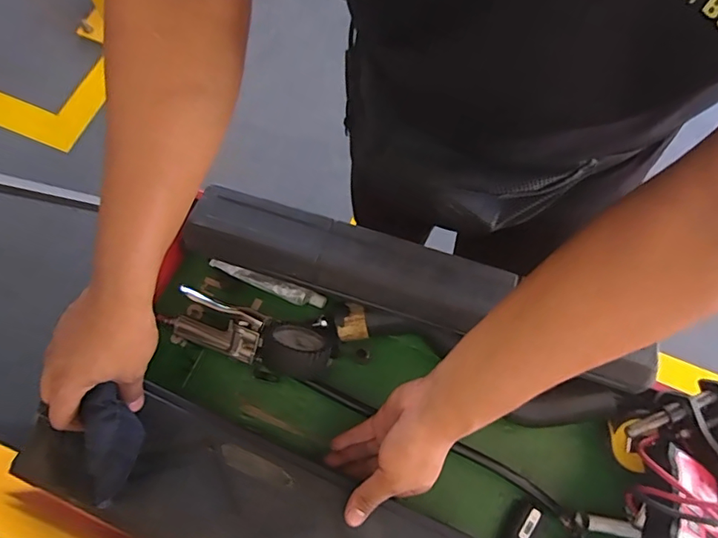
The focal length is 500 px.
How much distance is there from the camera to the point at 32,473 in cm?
45.4

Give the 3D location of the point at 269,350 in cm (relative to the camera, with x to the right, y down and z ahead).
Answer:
(-9.7, 8.9, 53.8)

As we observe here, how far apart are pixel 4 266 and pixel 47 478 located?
1.053 metres

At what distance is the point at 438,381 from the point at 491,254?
392mm

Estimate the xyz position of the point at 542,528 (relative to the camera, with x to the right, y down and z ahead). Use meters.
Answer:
(0.187, 0.265, 0.508)

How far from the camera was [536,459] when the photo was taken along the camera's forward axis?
586 mm

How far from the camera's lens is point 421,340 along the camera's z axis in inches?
22.63

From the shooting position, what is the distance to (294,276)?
50.7cm

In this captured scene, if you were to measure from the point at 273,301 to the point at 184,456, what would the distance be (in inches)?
8.00

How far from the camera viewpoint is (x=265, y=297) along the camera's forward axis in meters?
0.603

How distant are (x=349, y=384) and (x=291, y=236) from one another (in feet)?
0.632

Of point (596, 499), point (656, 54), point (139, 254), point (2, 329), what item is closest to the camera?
point (656, 54)

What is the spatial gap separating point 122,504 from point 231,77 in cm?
37.1

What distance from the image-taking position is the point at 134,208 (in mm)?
383

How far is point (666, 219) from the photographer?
0.952 ft

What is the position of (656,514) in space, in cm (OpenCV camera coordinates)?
(26.1, 21.6, 43.7)

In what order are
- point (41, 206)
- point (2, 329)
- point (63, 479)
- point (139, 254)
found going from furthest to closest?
point (41, 206) → point (2, 329) → point (63, 479) → point (139, 254)

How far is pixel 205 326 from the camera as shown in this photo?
0.574 meters

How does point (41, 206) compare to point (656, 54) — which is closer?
point (656, 54)

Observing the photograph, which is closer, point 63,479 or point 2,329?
point 63,479

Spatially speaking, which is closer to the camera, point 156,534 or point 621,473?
point 156,534

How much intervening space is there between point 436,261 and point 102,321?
0.304 meters

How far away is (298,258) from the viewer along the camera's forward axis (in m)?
0.493
